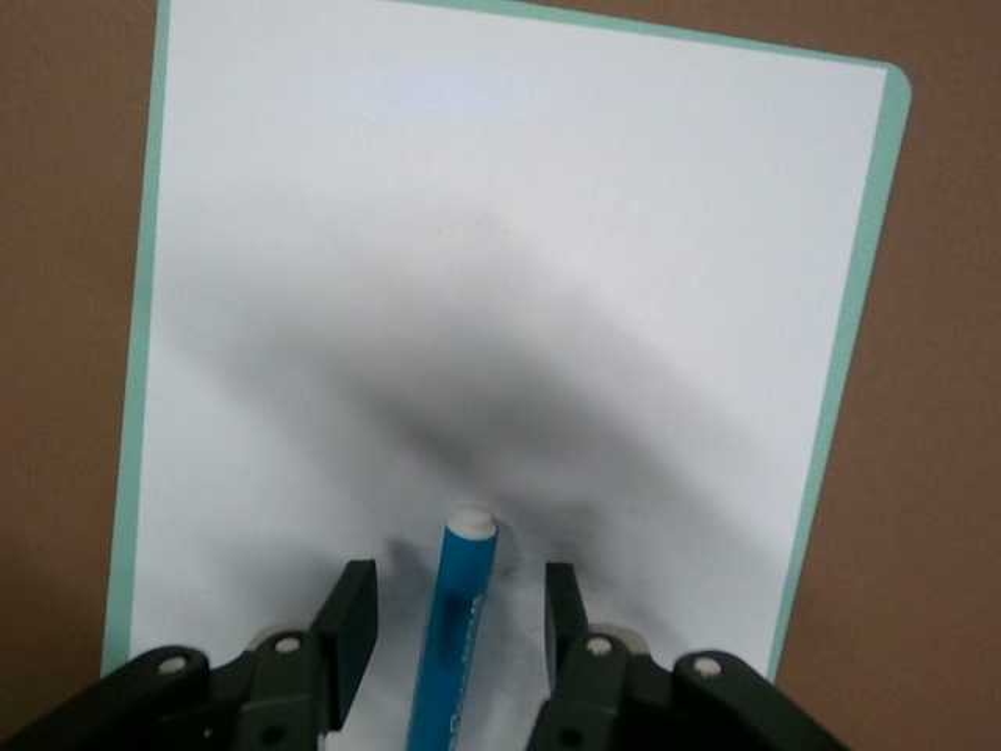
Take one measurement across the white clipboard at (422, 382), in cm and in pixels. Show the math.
True span ≈ 21.0 cm
Endpoints: (148, 351), (816, 427)
Span in the image = sqrt((816 - 148)^2 + (427 - 351)^2) = 672 px
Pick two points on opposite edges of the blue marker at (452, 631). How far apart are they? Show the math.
True span ≈ 1.4 cm
Endpoints: (428, 627), (474, 636)
Span in the image = sqrt((474 - 428)^2 + (636 - 627)^2) = 47 px
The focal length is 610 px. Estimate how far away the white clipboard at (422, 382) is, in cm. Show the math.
Distance from the camera = focal length * true span / span in the image = 610 * 21.0 / 672 = 19.1 cm
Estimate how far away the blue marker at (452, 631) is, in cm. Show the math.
Distance from the camera = focal length * true span / span in the image = 610 * 1.4 / 47 = 18.2 cm
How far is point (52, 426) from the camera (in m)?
0.194
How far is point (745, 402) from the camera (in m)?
0.187
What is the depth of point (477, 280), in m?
0.184
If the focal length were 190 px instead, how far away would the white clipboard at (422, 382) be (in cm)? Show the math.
Distance from the camera = focal length * true span / span in the image = 190 * 21.0 / 672 = 5.9 cm
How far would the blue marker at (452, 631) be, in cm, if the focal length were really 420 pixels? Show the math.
Distance from the camera = focal length * true span / span in the image = 420 * 1.4 / 47 = 12.5 cm
